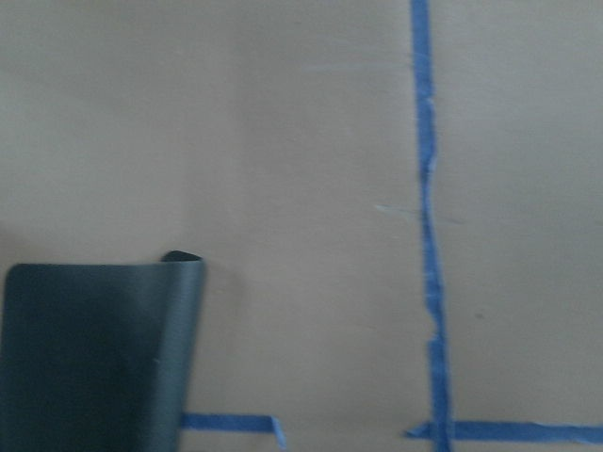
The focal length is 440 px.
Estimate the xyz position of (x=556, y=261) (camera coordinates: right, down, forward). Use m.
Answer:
(0.129, 0.019, 0.221)

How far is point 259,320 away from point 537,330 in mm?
147

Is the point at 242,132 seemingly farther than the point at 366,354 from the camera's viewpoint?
Yes

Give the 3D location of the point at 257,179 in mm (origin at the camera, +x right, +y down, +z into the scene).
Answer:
(-27, -27, 261)

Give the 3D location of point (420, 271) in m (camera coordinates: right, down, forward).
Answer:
(0.064, 0.025, 0.235)

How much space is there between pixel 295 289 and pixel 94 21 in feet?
0.762

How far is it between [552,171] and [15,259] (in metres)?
0.335

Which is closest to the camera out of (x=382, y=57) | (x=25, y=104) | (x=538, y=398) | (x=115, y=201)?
(x=538, y=398)

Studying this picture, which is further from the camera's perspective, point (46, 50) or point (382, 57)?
point (46, 50)

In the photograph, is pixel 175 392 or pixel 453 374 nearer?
pixel 453 374

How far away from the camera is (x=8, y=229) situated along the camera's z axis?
0.299 m

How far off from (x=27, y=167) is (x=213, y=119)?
140mm

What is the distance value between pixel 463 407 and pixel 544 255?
88 mm

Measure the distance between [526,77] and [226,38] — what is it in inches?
7.00

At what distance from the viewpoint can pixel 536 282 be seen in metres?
0.222

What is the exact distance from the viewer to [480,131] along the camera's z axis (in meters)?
0.235

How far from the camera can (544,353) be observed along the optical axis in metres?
0.218

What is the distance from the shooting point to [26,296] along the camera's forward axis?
28.2 cm

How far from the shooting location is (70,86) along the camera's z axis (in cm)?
30.0

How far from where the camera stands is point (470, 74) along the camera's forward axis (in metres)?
0.239

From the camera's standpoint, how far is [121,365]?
257mm

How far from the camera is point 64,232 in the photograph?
0.289 meters

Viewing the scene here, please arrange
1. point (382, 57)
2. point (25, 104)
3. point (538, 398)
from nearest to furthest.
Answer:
point (538, 398) < point (382, 57) < point (25, 104)
